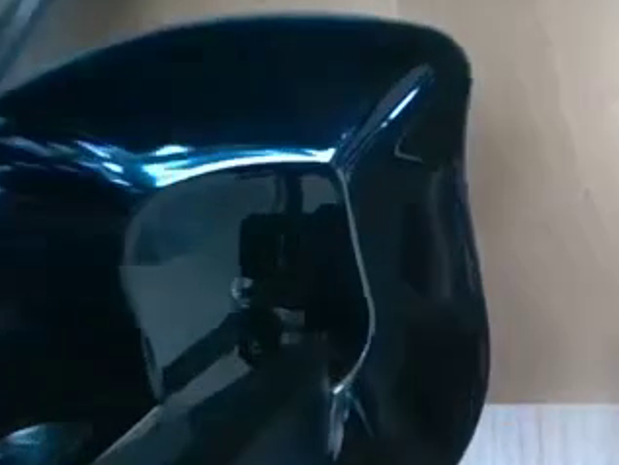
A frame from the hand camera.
> What's the distance to the rounded wavy-edged plate seen at column 206, row 256 from the camera position?
10.7 centimeters
> Can you tell if the spot at pixel column 448, row 61 is more than 6 centimeters away from the camera?
yes
> Estimate the camera's range to the spot at pixel column 325, row 464.
9.8 centimeters
> Would you say the spot at pixel column 106, row 284 sits under 5 centimeters away from the camera?
no
> How far into the scene is the spot at pixel column 602, row 145, counting from the camera?
10.4 centimeters
> What distance is the spot at pixel column 180, row 391 from the camera at?
10.9 centimeters
> What's the camera depth reading for the spot at pixel column 614, row 346?
10.5 centimeters
